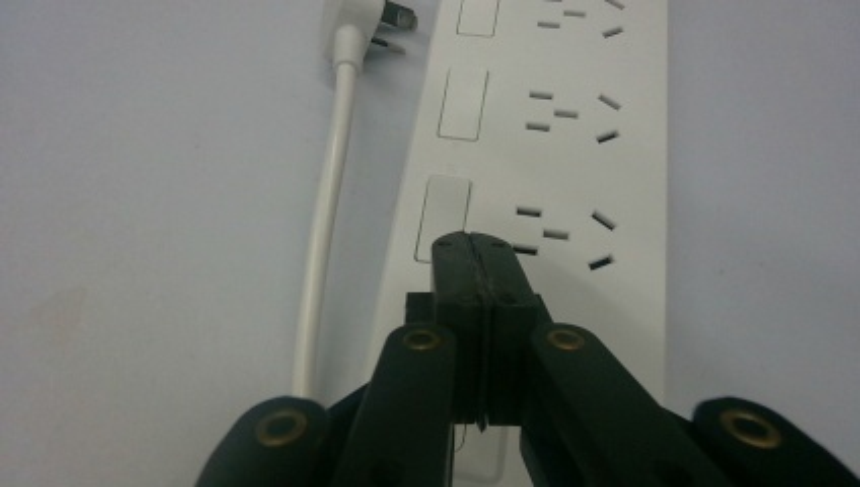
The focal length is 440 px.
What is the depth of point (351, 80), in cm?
15.6
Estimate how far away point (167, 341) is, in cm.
15.7
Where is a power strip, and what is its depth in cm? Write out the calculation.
Location: (536, 165)
Edges: (406, 167), (666, 200)
Size in pixels = √((666 − 406)² + (200 − 167)²) = 262 px
Physical size ≈ 8.2 cm
Depth = focal length × physical size / size in pixels = 440 × 8.2 / 262 = 13.8 cm
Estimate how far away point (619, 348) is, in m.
0.124
